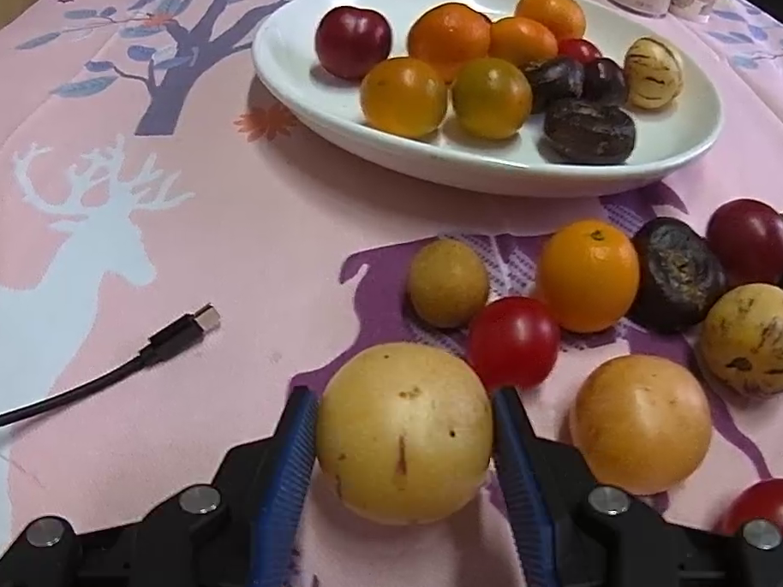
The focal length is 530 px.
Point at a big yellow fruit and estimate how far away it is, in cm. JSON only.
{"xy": [403, 434], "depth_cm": 10.2}
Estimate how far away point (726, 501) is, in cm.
13.3
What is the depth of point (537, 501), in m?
0.08
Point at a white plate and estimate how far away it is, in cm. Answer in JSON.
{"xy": [684, 154], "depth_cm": 18.9}
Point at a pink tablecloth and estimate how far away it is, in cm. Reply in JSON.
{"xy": [85, 154], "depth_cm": 23.1}
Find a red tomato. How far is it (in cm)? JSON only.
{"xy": [513, 340], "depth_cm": 14.7}
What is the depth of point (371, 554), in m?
0.12
